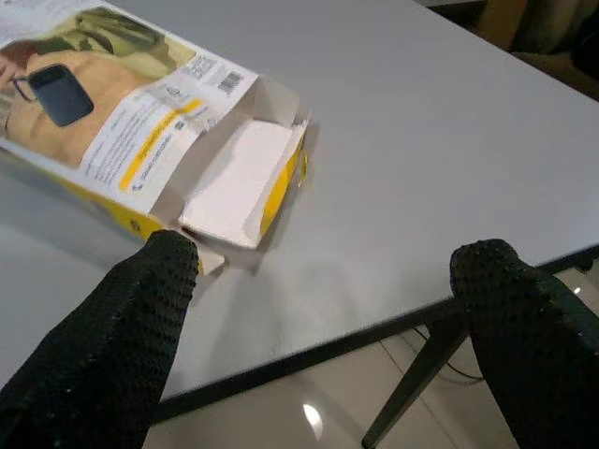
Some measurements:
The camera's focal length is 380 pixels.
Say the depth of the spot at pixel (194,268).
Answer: roughly 9.5 cm
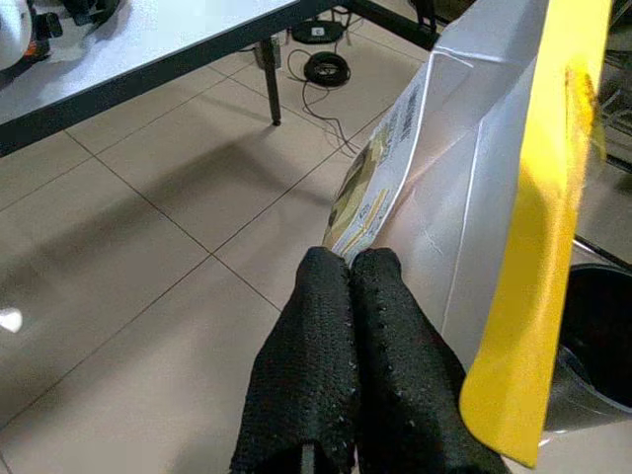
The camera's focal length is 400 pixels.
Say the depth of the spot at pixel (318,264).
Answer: roughly 8.4 cm
